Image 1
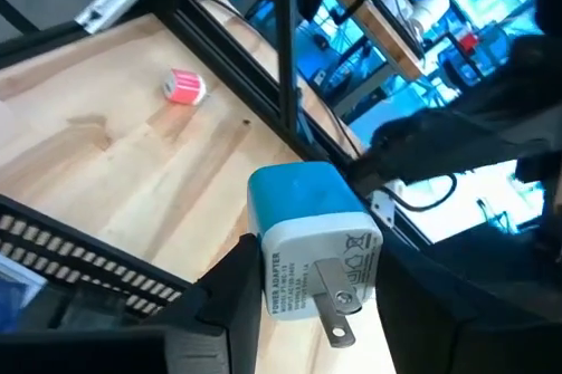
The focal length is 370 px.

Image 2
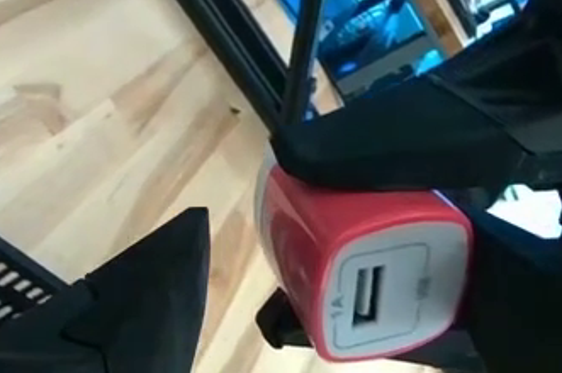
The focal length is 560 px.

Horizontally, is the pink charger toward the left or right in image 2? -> Right
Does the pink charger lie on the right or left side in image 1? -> Left
